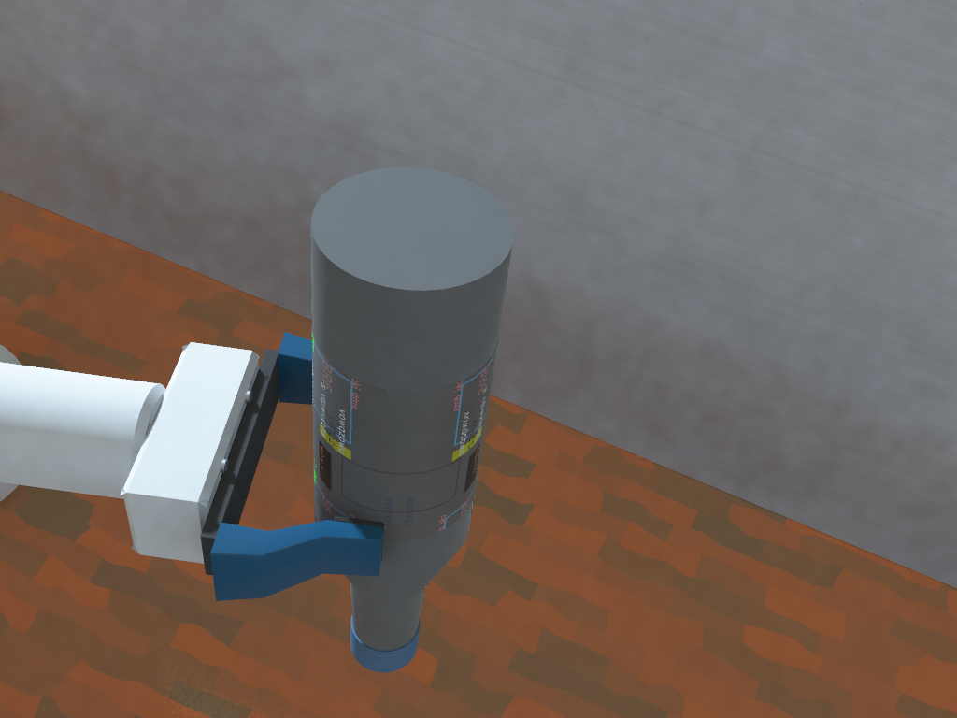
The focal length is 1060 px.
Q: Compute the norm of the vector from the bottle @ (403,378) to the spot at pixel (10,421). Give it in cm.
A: 15.3 centimetres
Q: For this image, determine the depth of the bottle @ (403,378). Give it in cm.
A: 31.6 centimetres
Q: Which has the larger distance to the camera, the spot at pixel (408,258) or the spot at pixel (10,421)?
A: the spot at pixel (10,421)
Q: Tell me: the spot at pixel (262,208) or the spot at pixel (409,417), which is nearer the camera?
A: the spot at pixel (409,417)
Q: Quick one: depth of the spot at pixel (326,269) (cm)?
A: 30.2 centimetres
